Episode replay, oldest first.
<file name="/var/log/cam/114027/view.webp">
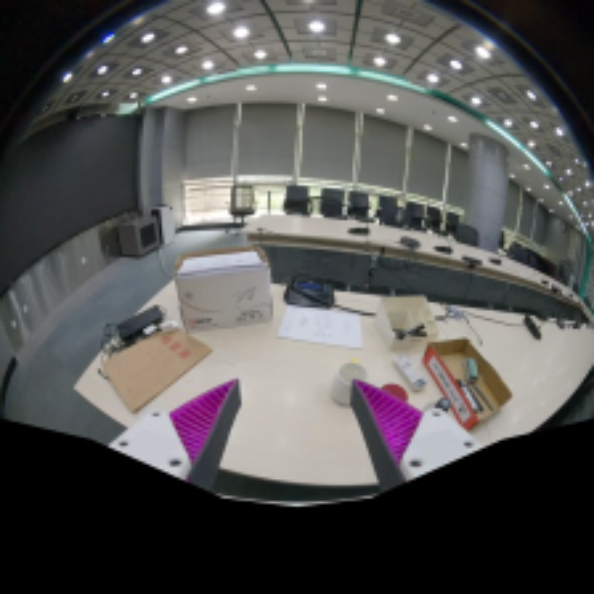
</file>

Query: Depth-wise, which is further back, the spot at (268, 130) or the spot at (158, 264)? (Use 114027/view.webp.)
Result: spot at (268, 130)
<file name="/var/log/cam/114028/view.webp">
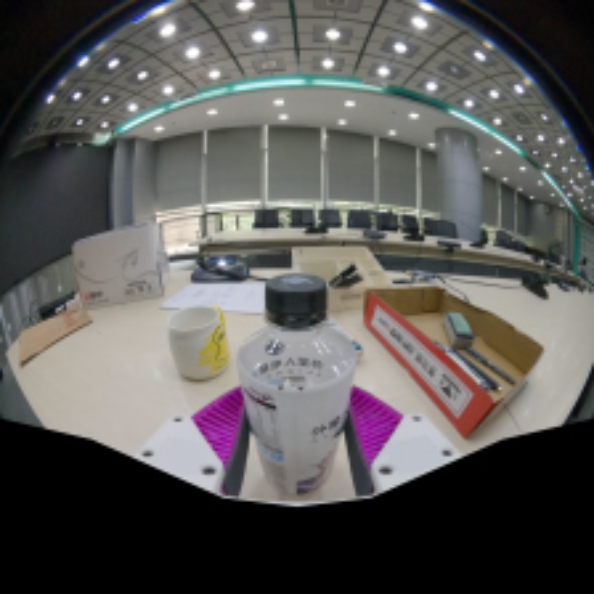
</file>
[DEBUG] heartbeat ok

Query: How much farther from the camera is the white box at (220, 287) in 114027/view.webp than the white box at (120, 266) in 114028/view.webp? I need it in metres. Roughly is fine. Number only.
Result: 0.2
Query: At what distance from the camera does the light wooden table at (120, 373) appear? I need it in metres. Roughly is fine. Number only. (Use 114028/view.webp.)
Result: 0.3
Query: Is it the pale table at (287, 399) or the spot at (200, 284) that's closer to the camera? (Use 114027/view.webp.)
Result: pale table at (287, 399)
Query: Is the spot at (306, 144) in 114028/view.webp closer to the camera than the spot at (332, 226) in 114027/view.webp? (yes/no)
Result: no
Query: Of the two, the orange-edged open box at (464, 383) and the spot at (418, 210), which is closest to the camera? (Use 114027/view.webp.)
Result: orange-edged open box at (464, 383)
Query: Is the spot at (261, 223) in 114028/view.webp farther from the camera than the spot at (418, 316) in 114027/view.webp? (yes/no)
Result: yes
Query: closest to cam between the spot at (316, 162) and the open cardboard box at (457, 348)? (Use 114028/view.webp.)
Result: open cardboard box at (457, 348)
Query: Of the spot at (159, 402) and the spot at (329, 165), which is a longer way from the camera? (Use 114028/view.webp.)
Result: spot at (329, 165)
